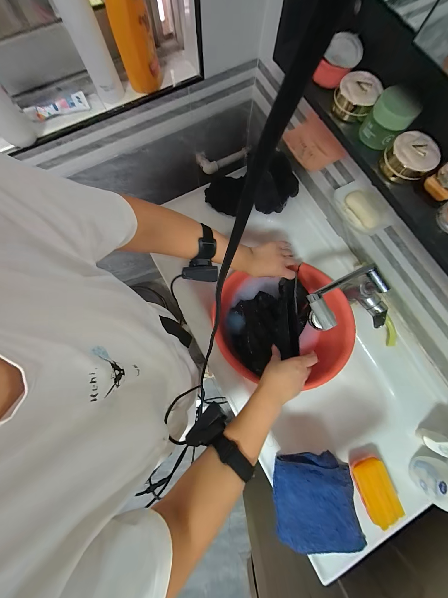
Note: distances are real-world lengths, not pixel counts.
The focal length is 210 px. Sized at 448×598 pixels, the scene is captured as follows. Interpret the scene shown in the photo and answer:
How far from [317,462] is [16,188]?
0.71 meters

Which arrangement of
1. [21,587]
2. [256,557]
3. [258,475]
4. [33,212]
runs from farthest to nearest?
[258,475]
[256,557]
[33,212]
[21,587]

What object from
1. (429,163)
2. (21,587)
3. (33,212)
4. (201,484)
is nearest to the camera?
(21,587)

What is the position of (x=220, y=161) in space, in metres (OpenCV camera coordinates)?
(-0.014, -0.515, 0.795)

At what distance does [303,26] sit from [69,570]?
32.58 inches

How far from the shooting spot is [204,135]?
0.74 m

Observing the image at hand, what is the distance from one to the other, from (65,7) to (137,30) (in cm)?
13.7

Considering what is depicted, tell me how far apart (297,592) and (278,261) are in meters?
0.88

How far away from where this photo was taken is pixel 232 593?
1.12 meters

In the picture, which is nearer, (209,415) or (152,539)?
(152,539)

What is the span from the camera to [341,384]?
61.9 centimetres

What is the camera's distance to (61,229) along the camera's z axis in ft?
0.72

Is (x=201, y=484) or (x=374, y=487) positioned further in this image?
(x=374, y=487)

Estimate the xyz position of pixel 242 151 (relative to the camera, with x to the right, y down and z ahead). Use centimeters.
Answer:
(7.0, -55.8, 80.0)

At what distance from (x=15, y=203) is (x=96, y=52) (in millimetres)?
556

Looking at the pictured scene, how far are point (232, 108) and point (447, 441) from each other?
1092 millimetres

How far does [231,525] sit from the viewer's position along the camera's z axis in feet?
3.88

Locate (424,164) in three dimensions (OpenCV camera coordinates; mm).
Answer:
(307, -206, 324)

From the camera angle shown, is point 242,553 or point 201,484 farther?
point 242,553

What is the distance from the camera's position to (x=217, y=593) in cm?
112.6

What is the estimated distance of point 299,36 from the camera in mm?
443

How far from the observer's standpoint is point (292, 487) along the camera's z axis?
480 millimetres

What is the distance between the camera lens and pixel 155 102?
1.874ft
